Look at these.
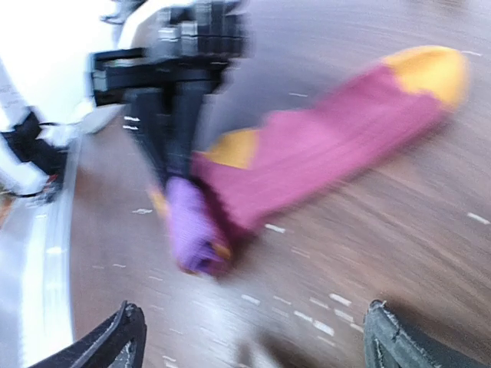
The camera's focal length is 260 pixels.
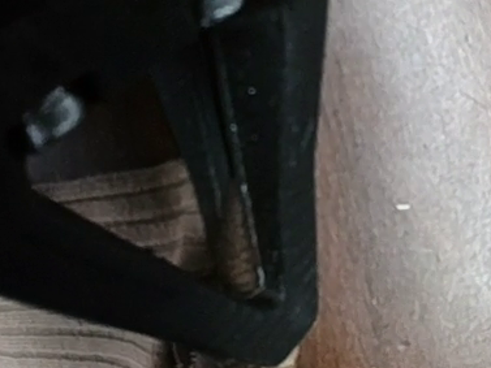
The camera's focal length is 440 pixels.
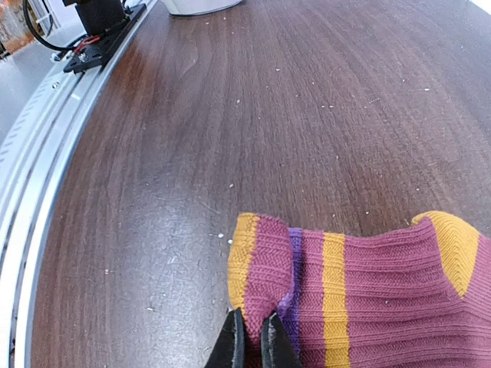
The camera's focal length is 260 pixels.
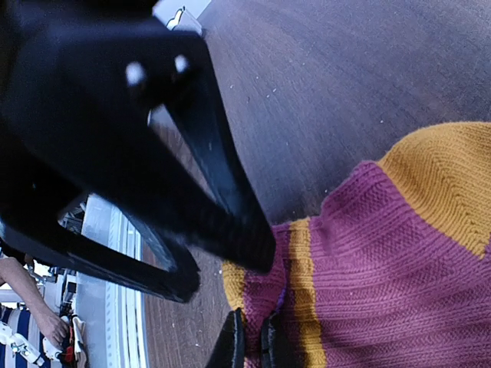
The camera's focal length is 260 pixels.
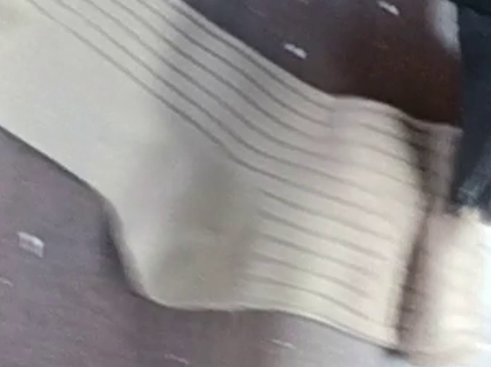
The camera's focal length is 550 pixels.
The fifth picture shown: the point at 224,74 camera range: 19.9 centimeters
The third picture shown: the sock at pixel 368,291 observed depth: 9.5 centimeters
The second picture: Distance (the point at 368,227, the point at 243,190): 3.4 centimeters
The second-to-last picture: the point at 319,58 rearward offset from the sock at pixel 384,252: 5.3 centimeters
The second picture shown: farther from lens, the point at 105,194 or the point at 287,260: the point at 105,194
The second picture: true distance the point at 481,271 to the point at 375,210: 2.8 centimeters
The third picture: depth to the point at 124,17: 28.9 centimeters
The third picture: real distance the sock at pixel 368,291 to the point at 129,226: 12.4 centimeters
